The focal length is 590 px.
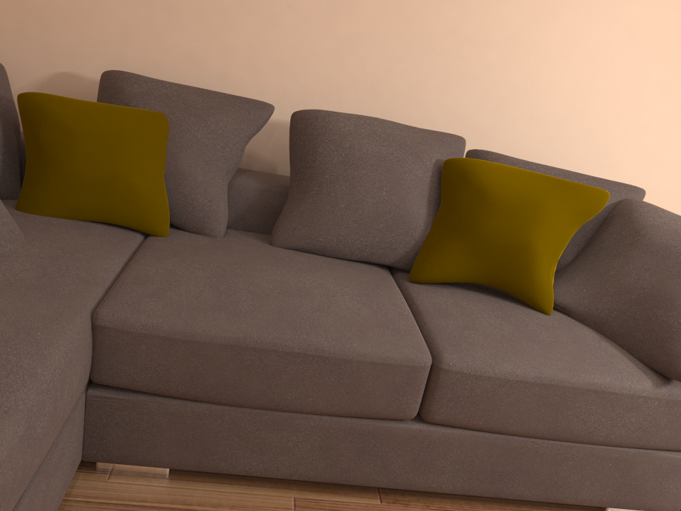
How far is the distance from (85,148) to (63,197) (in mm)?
199

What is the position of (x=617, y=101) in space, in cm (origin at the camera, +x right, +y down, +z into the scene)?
(142, -79, 304)

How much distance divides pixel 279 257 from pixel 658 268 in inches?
53.6

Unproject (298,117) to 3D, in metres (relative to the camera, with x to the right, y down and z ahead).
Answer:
(-0.18, -0.58, 2.49)

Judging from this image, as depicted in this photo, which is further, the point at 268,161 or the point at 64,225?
the point at 268,161

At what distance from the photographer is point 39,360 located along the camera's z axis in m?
1.37

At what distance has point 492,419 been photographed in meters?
1.86

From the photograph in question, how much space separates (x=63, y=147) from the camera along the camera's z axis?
2.18 meters

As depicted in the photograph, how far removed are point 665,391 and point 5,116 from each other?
258cm

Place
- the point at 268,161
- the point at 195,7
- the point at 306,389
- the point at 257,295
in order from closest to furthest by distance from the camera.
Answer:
the point at 306,389 → the point at 257,295 → the point at 195,7 → the point at 268,161

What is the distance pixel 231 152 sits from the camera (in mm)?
2456

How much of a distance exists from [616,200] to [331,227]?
3.91 ft

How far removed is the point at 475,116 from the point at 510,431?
5.55ft

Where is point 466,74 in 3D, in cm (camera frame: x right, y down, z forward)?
(62, -89, 292)

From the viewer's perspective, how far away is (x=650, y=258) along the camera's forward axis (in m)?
2.13

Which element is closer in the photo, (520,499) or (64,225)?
(520,499)

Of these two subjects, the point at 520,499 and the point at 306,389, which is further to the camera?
the point at 520,499

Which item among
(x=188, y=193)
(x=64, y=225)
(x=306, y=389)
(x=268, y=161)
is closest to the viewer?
(x=306, y=389)

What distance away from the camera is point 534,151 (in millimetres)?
3090

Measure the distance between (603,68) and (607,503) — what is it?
6.77 feet

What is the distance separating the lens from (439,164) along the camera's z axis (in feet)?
8.16

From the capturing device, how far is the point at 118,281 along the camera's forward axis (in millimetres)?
1844

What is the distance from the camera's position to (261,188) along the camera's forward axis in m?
2.56
